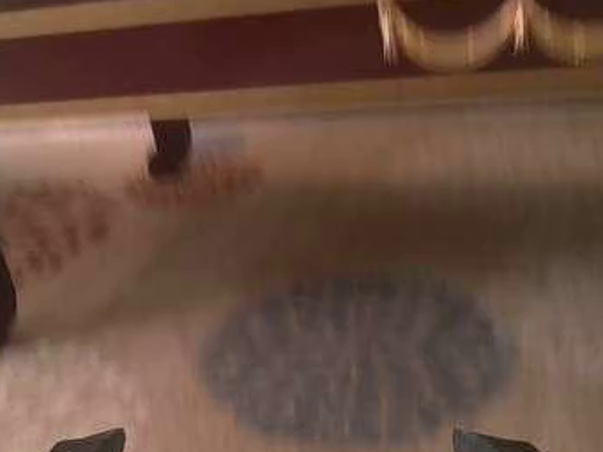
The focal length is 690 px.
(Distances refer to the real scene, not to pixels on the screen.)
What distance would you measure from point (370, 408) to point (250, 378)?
0.483ft

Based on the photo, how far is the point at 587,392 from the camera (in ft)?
2.430

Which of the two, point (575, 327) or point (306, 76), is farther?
point (575, 327)

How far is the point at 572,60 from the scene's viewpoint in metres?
0.572

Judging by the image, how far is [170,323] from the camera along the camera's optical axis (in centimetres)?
92.4

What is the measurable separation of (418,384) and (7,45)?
0.553m

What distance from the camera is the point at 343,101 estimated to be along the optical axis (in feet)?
2.067

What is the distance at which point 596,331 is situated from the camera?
841mm

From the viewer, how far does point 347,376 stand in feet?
2.577

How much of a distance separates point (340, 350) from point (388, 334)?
0.068 m

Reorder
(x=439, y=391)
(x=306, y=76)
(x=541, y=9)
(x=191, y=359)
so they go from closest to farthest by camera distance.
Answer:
(x=541, y=9) < (x=306, y=76) < (x=439, y=391) < (x=191, y=359)

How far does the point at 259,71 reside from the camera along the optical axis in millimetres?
632

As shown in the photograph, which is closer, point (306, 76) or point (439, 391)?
point (306, 76)

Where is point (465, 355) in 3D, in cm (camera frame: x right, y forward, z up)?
(19.1, 81.2, -15.3)

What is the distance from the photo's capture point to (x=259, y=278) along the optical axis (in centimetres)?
102.8

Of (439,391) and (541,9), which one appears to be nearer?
(541,9)

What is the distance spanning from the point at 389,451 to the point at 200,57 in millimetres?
417

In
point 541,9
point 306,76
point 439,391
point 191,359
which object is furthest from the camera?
point 191,359

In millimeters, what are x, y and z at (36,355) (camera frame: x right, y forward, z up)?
(-348, 872, -170)

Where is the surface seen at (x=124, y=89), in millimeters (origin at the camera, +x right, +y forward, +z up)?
(-170, 664, 131)

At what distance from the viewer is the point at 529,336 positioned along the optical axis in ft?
2.771

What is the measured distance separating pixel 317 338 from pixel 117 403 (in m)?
0.257

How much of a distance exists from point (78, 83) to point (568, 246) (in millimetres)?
727
